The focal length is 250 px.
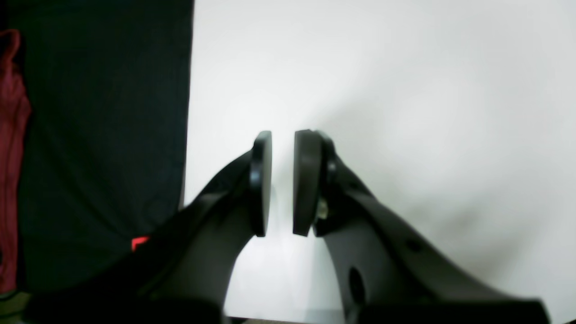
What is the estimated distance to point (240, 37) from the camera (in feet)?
0.692

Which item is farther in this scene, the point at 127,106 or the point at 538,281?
the point at 127,106

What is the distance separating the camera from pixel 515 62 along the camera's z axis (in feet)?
0.593

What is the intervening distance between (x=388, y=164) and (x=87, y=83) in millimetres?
278

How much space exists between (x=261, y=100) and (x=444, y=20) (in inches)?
6.20

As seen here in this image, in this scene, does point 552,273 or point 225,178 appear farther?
point 552,273

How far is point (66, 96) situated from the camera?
0.228m

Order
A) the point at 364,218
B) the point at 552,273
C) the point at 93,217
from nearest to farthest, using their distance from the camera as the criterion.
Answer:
the point at 364,218, the point at 552,273, the point at 93,217

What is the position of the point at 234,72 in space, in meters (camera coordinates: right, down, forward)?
(-0.050, -0.079, 0.209)

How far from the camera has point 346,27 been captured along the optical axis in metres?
0.200

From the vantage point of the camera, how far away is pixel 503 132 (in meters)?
0.177

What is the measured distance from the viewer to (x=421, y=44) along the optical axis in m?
0.191

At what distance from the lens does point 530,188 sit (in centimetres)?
17.2

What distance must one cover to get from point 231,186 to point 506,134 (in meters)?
0.202

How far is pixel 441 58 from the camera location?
0.617ft

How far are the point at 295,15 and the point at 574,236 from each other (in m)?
0.264

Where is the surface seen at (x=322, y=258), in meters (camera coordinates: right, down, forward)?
(0.023, 0.072, 0.186)

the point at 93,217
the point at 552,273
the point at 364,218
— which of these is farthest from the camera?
the point at 93,217

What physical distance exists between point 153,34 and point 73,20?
92mm

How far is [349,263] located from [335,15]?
0.198 meters

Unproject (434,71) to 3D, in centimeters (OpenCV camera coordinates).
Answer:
(10.9, -7.2, 18.8)

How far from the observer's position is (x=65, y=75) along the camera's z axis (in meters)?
0.230

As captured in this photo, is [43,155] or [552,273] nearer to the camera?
[552,273]
